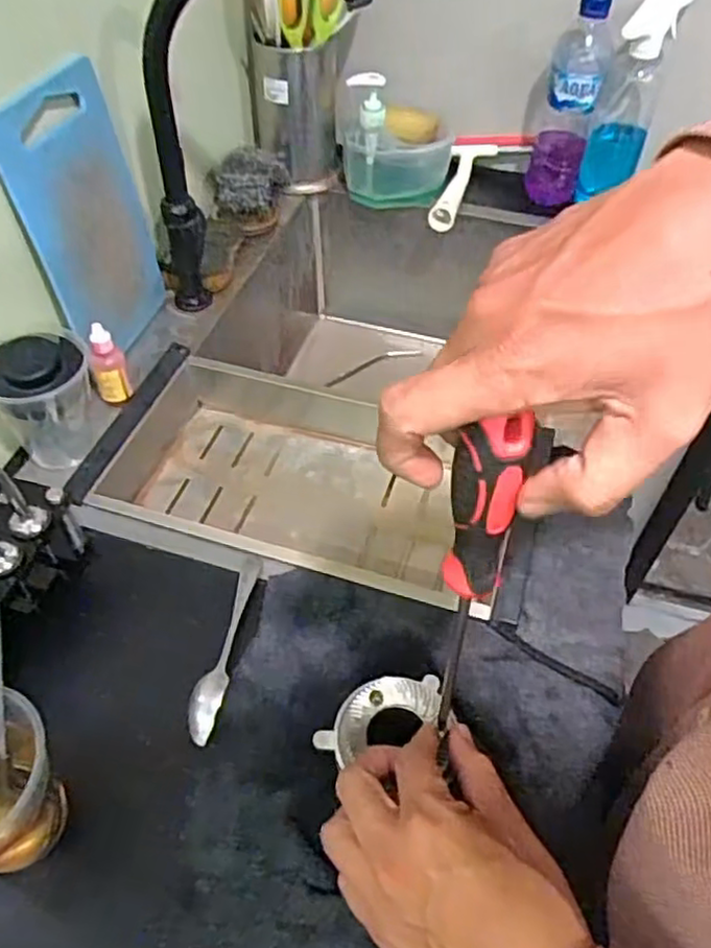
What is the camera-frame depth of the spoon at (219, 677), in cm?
50.0
